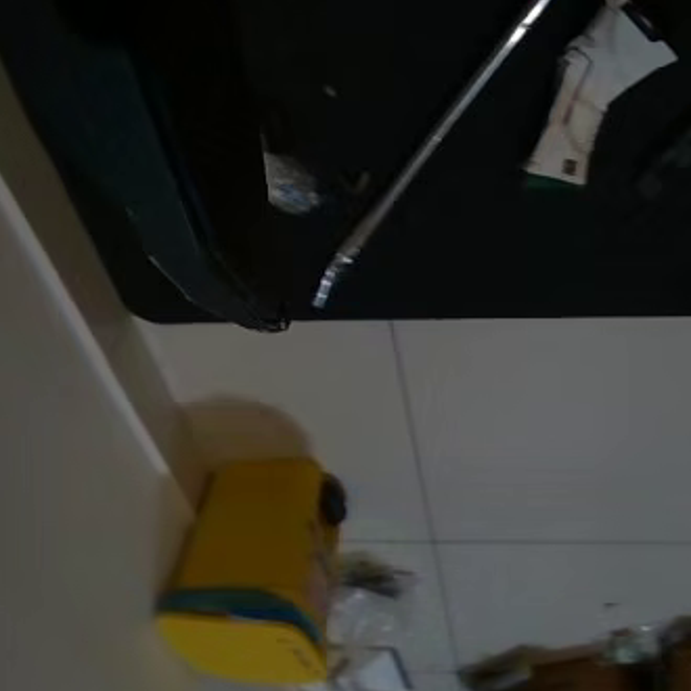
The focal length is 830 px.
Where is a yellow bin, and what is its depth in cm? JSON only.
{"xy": [243, 602], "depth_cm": 94.4}
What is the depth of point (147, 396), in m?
0.942
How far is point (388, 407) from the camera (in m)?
0.986
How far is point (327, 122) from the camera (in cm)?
69.6
